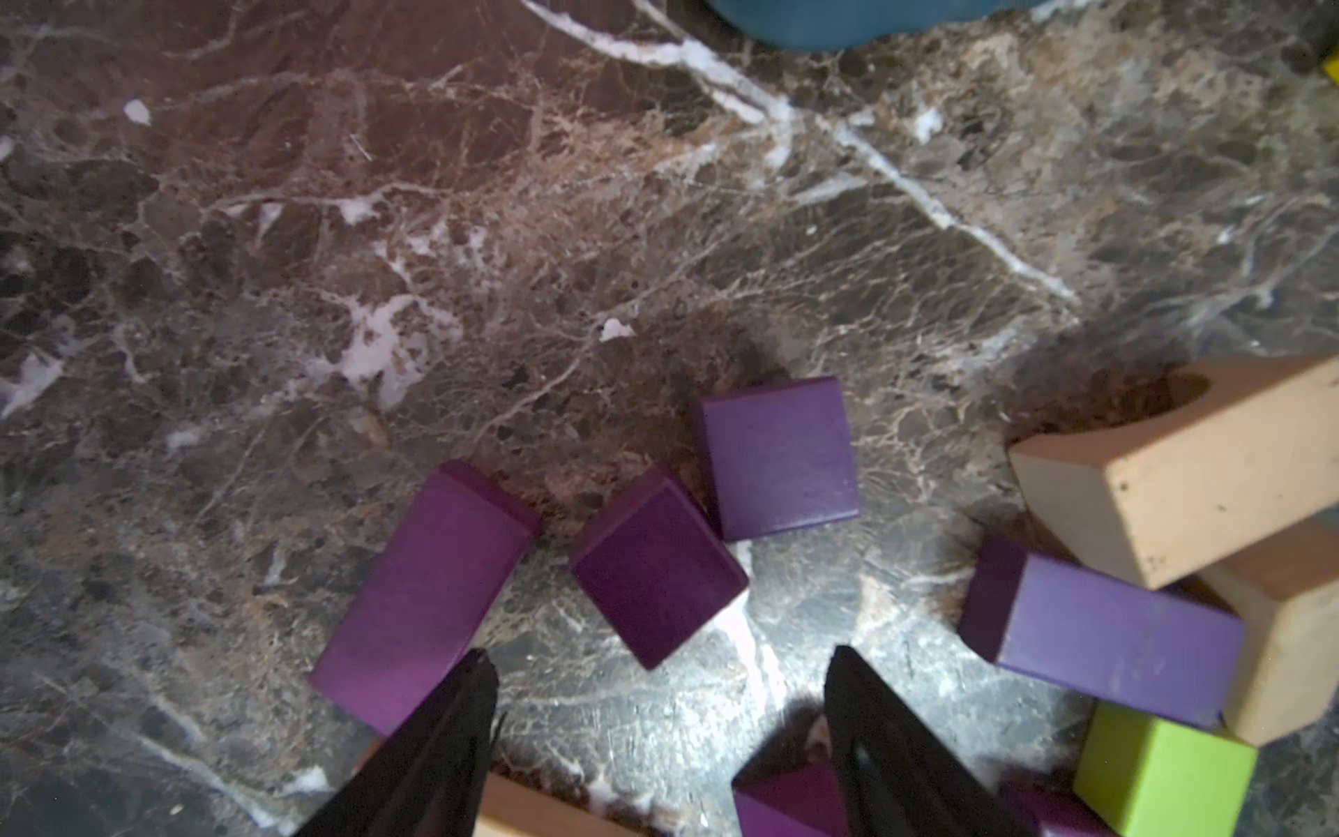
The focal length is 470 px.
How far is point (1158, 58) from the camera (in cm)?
13.1
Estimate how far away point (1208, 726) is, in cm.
12.0
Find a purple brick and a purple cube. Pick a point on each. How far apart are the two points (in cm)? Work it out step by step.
Purple brick: at (774, 434), depth ≈ 10.0 cm
Purple cube: at (467, 530), depth ≈ 11.3 cm
Gap in the image plane ≈ 7.4 cm
Depth gap = 11.3 − 10.0 = 1.3 cm
Total distance = √(gap in the image plane² + depth gap²) = √(7.4² + 1.3²) = 7.5 cm
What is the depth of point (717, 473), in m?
0.100
